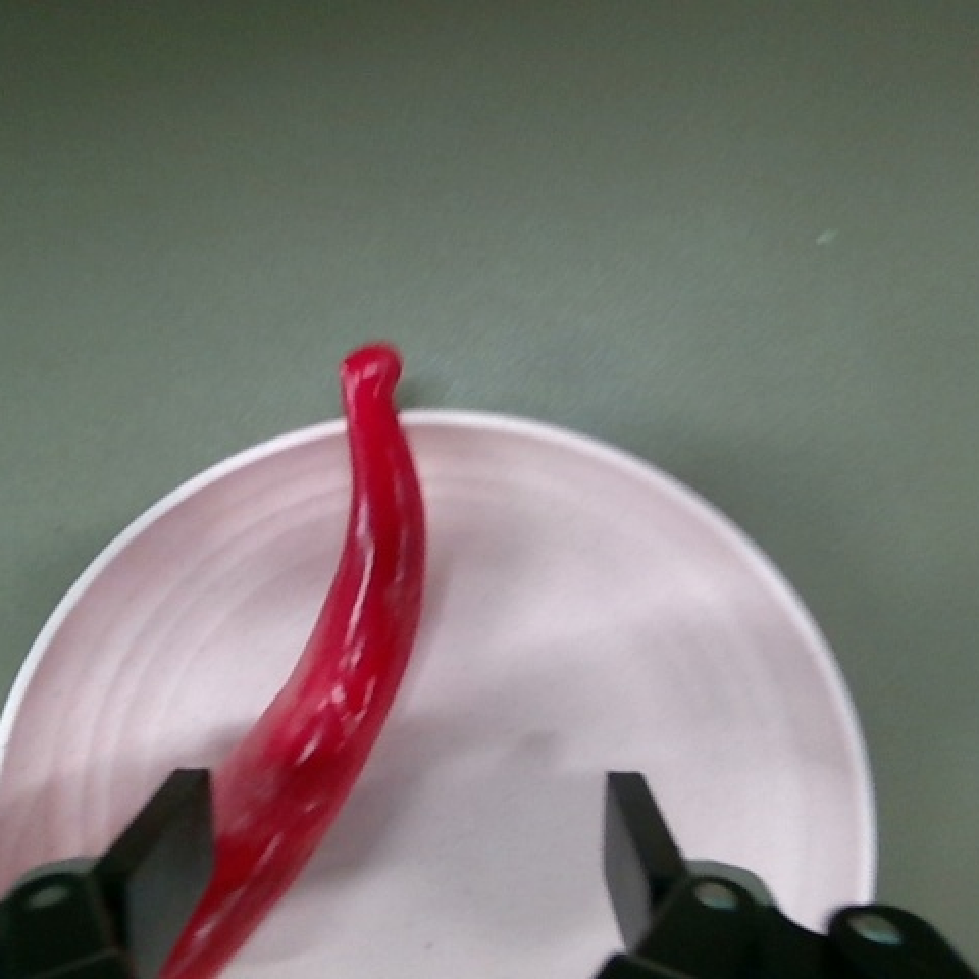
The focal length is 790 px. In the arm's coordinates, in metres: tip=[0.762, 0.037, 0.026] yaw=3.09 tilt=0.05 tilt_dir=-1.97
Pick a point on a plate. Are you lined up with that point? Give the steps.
Plate: pixel (608, 627)
Spot straight below the gripper: (415, 749)
Gap right in the picture ~ 0.048 m
Gap up in the picture ~ 0.029 m
Picture right, in the arm's axes = (cos(yaw), sin(yaw)) = (cos(3.09), sin(3.09)) = (-0.999, 0.052)
Picture up, in the arm's axes = (-sin(yaw), cos(yaw)) = (-0.052, -0.999)
Move = gap right * picture right + gap up * picture up = 0.048 * (-0.999, 0.052) + 0.029 * (-0.052, -0.999) = (-0.049, -0.026) m
Goal = tip + move = (0.762, 0.037) + (-0.049, -0.026) = (0.713, 0.011) m
Length of the move = sqrt((-0.049)**2 + (-0.026)**2) = 0.055 m
Lined up (within 0.02 m)? 0.055 >= 0.02, so no
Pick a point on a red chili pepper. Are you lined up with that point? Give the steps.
Red chili pepper: pixel (286, 776)
Spot straight below the gripper: (415, 749)
Gap right in the picture ~ -0.025 m
Gap up in the picture ~ 0.004 m
Picture right, in the arm's axes = (cos(yaw), sin(yaw)) = (cos(3.09), sin(3.09)) = (-0.999, 0.052)
Picture up, in the arm's axes = (-sin(yaw), cos(yaw)) = (-0.052, -0.999)
Move = gap right * picture right + gap up * picture up = -0.025 * (-0.999, 0.052) + 0.004 * (-0.052, -0.999) = (0.025, -0.005) m
Goal = tip + move = (0.762, 0.037) + (0.025, -0.005) = (0.787, 0.032) m
Length of the move = sqrt(0.025**2 + (-0.005)**2) = 0.025 m
Lined up (within 0.02 m)? 0.025 >= 0.02, so no
